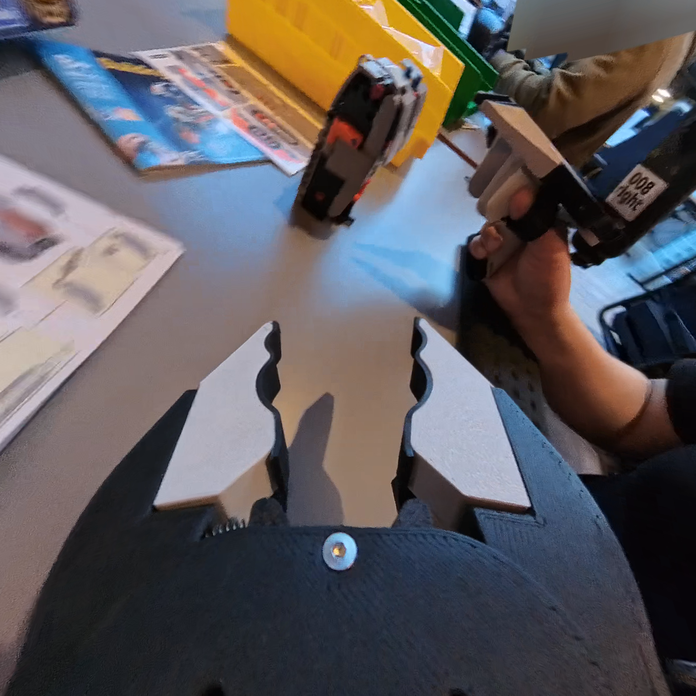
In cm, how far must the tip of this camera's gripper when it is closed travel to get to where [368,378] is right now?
7.7

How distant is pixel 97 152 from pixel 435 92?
343 millimetres

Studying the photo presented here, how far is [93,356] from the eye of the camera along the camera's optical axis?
0.470 ft

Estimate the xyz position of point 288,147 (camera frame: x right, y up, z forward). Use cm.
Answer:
(-6.1, 20.8, 30.2)

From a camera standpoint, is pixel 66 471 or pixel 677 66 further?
pixel 677 66

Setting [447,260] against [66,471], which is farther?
[447,260]

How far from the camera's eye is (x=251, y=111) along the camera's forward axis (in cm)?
30.0

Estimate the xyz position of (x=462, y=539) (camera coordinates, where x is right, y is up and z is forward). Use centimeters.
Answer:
(2.0, -3.4, 5.2)

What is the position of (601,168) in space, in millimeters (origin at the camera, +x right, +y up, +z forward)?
(787, 557, 906)

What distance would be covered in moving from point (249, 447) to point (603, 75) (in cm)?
104.9

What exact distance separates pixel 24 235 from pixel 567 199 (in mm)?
333

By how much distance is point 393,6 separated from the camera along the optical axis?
16.70 inches

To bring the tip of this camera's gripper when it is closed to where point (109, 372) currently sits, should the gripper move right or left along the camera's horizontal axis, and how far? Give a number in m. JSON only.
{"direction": "left", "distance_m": 0.116}

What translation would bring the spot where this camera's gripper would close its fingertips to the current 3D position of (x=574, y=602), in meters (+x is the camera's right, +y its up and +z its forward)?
(0.037, -0.056, -0.105)

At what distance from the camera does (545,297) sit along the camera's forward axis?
0.268 metres

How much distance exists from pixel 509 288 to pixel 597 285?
394.4 centimetres

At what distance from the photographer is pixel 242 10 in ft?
1.104

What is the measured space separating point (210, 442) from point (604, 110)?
1070 millimetres

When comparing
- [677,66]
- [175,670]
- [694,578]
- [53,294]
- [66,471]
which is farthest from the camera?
[677,66]

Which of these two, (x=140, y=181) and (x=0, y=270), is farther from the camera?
(x=140, y=181)

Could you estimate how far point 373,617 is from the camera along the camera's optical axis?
0.043 meters

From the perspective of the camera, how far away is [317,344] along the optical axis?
21.1 centimetres

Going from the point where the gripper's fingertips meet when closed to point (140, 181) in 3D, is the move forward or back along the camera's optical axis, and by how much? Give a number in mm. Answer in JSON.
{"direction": "forward", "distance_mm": 49}

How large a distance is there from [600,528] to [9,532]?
0.182 m

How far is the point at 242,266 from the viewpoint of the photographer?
21.0 cm

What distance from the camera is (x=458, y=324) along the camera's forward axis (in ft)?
1.006

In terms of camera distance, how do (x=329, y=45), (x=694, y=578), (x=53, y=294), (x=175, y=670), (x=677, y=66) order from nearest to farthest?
(x=175, y=670) → (x=53, y=294) → (x=694, y=578) → (x=329, y=45) → (x=677, y=66)
